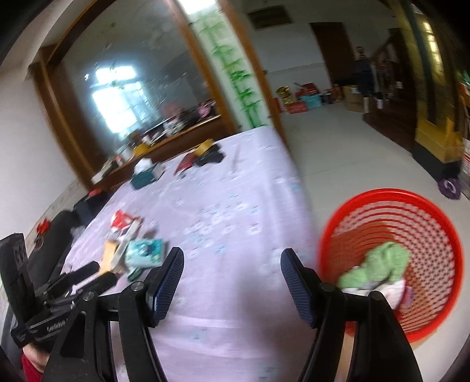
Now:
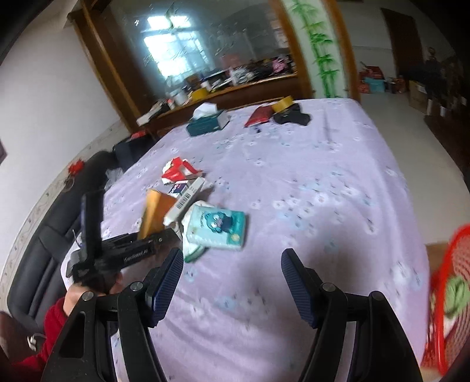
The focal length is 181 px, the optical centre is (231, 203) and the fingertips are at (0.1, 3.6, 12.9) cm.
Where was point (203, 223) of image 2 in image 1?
[134, 251]
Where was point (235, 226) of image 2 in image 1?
[156, 249]
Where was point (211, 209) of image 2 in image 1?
[141, 241]
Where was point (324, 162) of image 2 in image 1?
[226, 189]
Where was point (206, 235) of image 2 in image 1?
[137, 259]
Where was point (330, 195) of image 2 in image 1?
[224, 213]
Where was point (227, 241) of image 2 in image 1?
[151, 260]
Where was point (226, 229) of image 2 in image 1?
[151, 252]
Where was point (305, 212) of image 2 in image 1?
[205, 231]
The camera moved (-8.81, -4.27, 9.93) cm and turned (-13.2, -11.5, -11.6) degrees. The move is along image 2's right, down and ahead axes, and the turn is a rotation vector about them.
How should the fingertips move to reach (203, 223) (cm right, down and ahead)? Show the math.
Match in image 1: (134, 251)
Lens distortion: too large to triangulate
Depth ~ 24.4 cm
Right of the camera ~ -3.9 cm
Down from the camera ~ 2.8 cm
Offset = (right, down, depth) - fingertips = (-3.9, 2.8, 24.4) - (0.1, 3.6, 12.9) = (-4.0, -0.8, 11.5) cm
Would the fingertips close on that exact spot? no
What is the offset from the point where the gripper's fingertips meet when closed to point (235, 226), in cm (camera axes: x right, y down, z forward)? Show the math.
Match in image 1: (156, 249)
Lens distortion: too large to triangulate
Depth ~ 24.2 cm
Right of the camera = (x - centre x) * depth / focal length = (235 - 231) * 24.2 / 181 = 0.5 cm
Down from the camera = (y - centre y) * depth / focal length = (226 - 203) * 24.2 / 181 = 3.1 cm
Offset = (right, down, depth) - fingertips = (0.5, 3.1, 24.2) - (0.1, 3.6, 12.9) = (0.4, -0.5, 11.3) cm
Would the fingertips close on that exact spot? no
